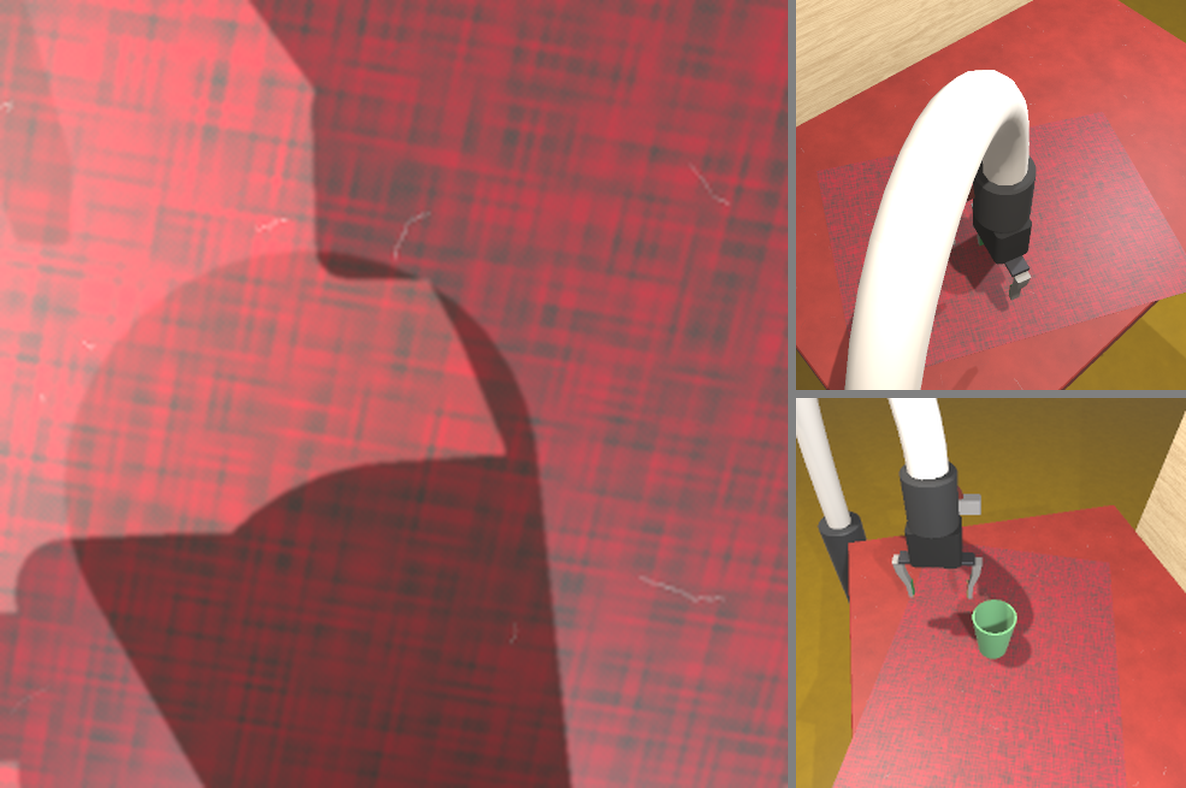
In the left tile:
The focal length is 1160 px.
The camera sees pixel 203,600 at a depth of 188 millimeters.
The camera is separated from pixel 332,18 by 178 millimeters.
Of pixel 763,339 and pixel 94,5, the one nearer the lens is pixel 94,5.
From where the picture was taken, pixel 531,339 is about 193 millimeters away.
